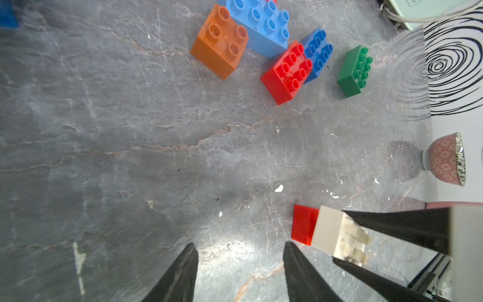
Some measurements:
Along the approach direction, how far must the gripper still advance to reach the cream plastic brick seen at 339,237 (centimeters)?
2.4 cm.
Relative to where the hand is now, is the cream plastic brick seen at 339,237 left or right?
Right.
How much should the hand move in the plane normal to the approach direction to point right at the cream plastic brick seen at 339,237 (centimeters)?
7.6 cm right, 2.3 cm down.
